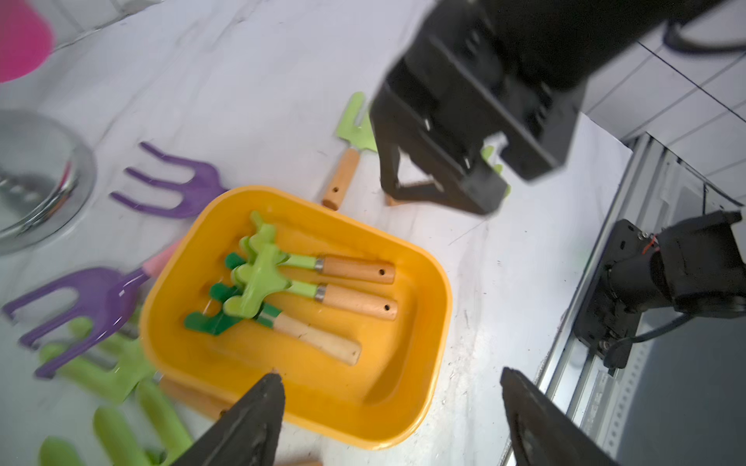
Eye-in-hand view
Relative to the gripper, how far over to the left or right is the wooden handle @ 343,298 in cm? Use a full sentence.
In the left-right direction, the wooden handle @ 343,298 is displaced from the claw by 4.2 cm to the left.
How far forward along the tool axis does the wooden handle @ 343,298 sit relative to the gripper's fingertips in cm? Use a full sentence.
Along the gripper's pointing direction, the wooden handle @ 343,298 lies ahead of the fingertips by 14.8 cm.
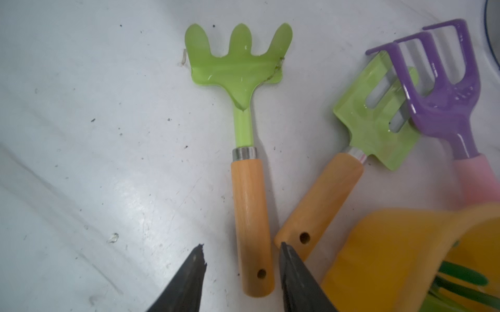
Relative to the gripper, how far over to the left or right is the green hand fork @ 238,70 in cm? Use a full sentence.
In the left-right direction, the green hand fork @ 238,70 is displaced from the claw by 0.6 cm to the left.
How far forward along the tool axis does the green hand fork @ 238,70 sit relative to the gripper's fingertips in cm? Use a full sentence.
Along the gripper's pointing direction, the green hand fork @ 238,70 lies ahead of the fingertips by 8.6 cm.
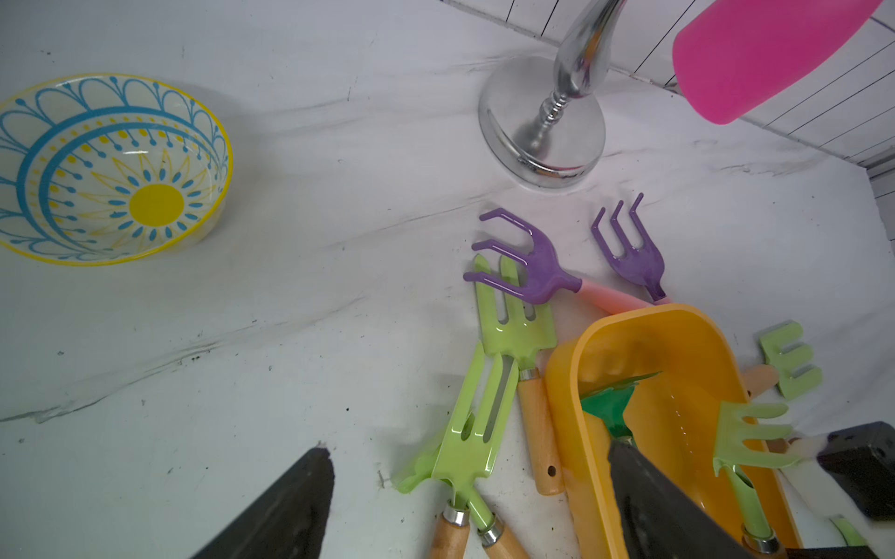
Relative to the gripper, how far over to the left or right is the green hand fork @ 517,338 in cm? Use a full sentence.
In the left-right direction, the green hand fork @ 517,338 is displaced from the claw by 4.9 cm to the right.
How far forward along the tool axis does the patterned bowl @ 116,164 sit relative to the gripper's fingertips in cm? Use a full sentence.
Along the gripper's pointing direction, the patterned bowl lies ahead of the fingertips by 16.6 cm.
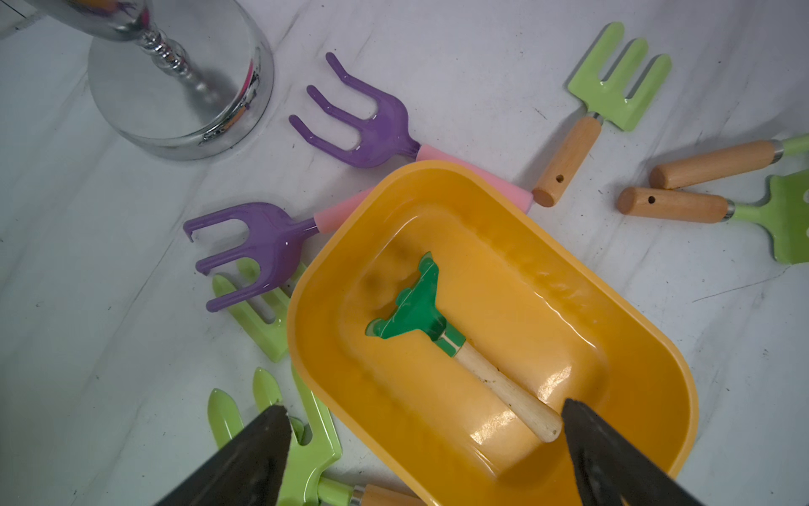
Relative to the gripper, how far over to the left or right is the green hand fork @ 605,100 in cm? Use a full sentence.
In the left-right direction, the green hand fork @ 605,100 is displaced from the claw by 16.5 cm to the right.
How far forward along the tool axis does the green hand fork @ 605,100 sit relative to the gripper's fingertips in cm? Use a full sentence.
Along the gripper's pointing direction, the green hand fork @ 605,100 lies ahead of the fingertips by 21.7 cm.
